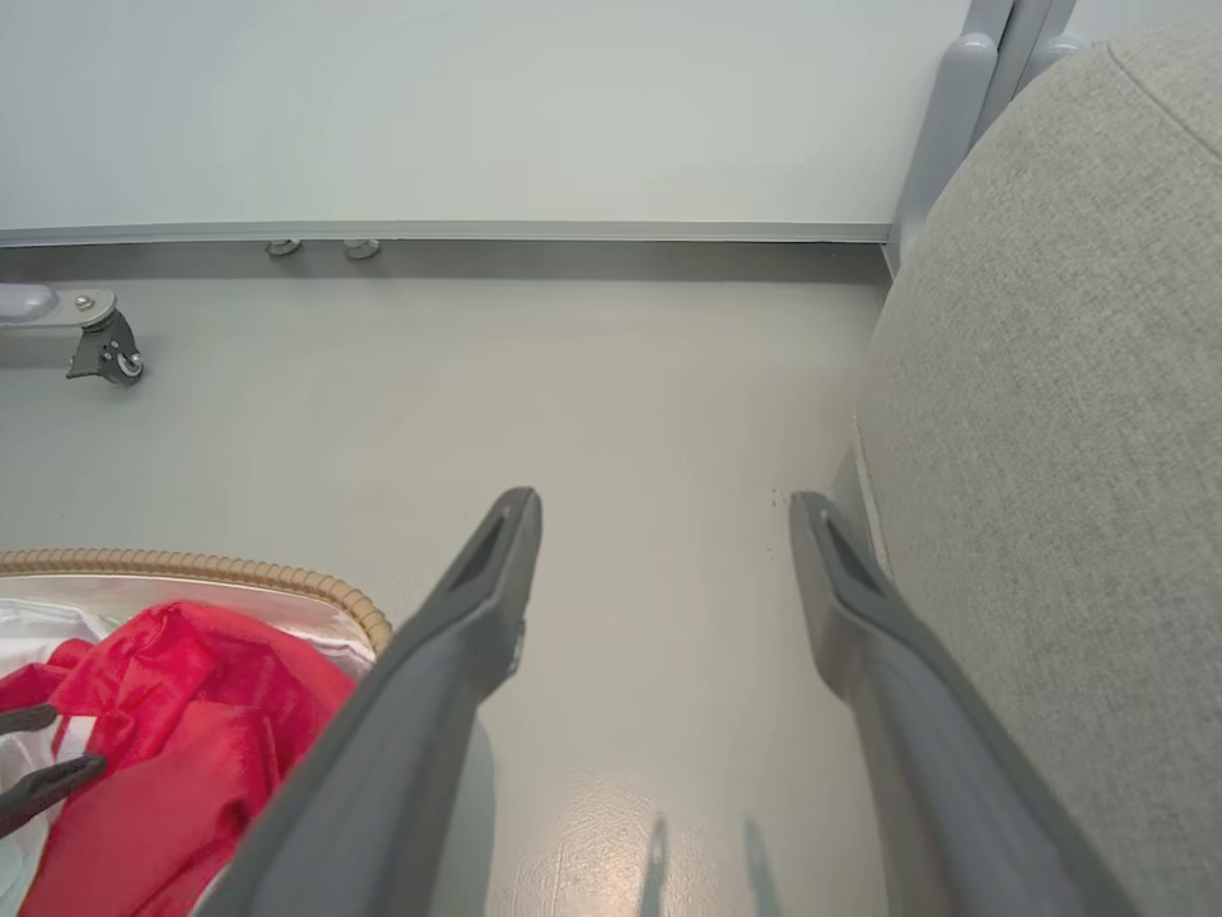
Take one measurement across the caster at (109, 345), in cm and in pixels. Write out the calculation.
Physical span ≈ 6.3 cm
Edge pixels: (104, 378), (115, 310)
Span in the image = sqrt((115 - 104)^2 + (378 - 310)^2) = 69 px
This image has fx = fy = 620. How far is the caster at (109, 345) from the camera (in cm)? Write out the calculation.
Depth = focal length * physical span / span in the image = 620 * 6.3 / 69 = 56.6 cm
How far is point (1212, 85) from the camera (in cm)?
18.1
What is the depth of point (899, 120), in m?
0.499
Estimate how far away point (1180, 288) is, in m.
0.161
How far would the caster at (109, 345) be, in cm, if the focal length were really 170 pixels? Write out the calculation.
Depth = focal length * physical span / span in the image = 170 * 6.3 / 69 = 15.5 cm
